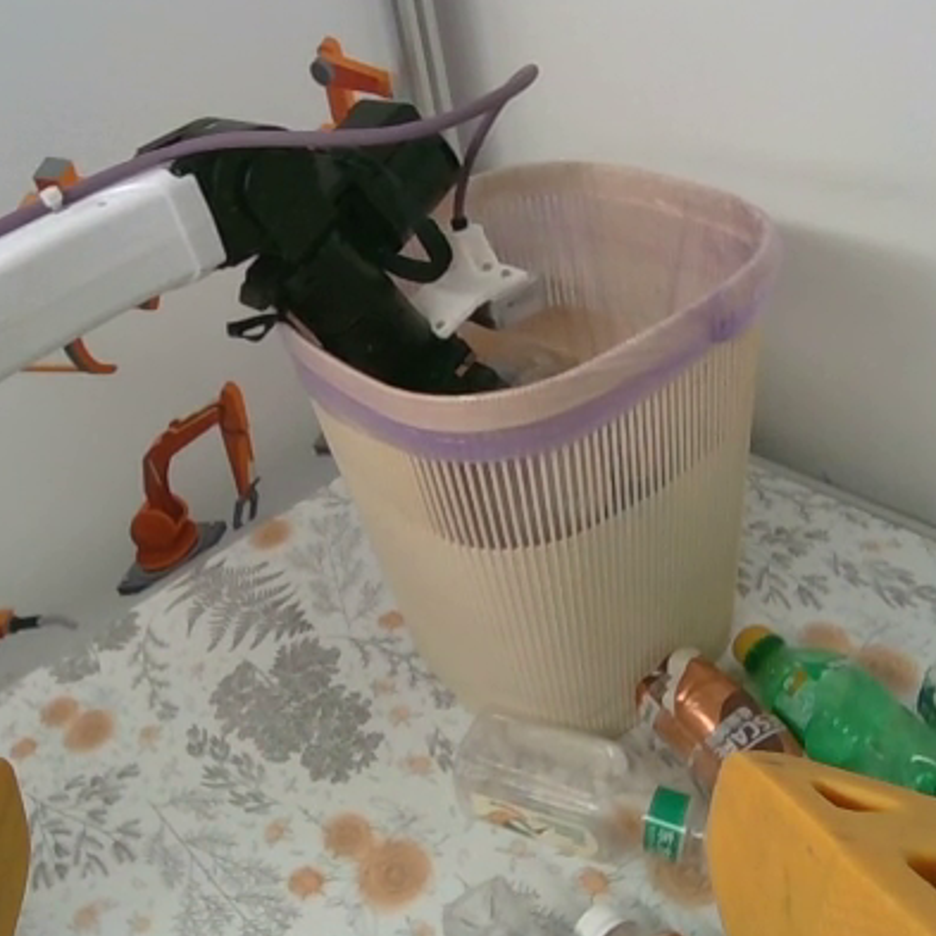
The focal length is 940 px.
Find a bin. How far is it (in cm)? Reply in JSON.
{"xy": [553, 520], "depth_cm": 48.3}
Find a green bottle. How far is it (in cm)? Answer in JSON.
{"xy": [849, 722], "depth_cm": 52.2}
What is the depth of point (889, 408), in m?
0.712
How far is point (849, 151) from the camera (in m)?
0.639
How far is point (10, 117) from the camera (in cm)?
70.8
